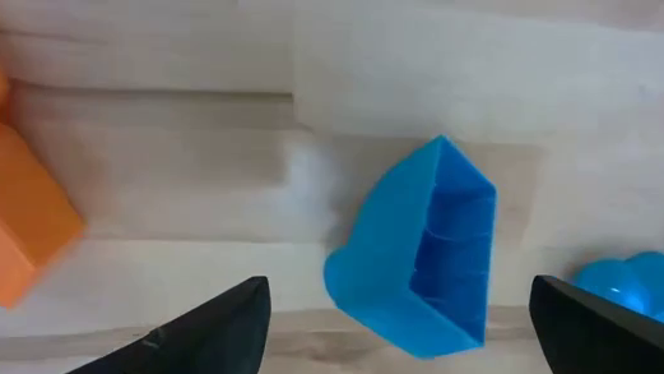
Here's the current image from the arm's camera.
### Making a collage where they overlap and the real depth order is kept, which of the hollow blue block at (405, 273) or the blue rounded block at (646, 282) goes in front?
The hollow blue block

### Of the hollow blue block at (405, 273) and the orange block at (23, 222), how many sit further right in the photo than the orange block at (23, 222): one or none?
One

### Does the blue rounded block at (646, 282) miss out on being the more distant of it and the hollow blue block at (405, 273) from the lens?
No

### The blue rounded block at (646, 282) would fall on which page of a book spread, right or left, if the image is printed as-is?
Right

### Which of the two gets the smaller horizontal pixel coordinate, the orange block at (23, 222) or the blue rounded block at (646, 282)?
The orange block

